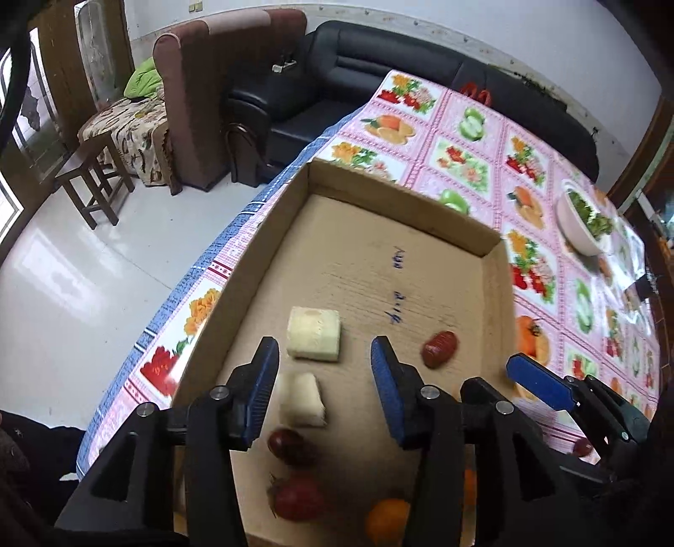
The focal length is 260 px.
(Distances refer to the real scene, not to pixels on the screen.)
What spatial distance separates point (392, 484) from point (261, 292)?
0.171 m

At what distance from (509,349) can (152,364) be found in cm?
27.4

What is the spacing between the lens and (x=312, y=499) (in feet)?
0.338

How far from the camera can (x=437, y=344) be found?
0.168m

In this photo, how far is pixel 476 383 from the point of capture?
0.350ft

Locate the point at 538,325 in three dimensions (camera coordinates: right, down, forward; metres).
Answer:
(0.233, 0.054, 0.207)

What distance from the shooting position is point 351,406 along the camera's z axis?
15.7cm

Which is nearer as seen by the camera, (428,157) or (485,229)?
(485,229)

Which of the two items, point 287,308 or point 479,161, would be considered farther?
point 479,161

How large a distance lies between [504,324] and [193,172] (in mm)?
1451

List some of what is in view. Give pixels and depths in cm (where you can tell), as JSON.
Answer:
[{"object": "small red fruit", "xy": [584, 447]}, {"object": "pale cut block", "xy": [314, 339], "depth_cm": 15.1}]

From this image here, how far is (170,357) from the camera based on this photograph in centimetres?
16.1

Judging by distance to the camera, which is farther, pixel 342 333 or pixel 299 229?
pixel 299 229

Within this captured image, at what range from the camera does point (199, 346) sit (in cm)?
13.5

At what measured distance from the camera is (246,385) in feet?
0.269

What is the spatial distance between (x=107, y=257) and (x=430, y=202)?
1.541 meters

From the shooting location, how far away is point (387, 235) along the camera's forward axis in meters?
0.232

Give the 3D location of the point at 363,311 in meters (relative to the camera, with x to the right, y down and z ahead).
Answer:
(0.029, 0.026, 0.192)
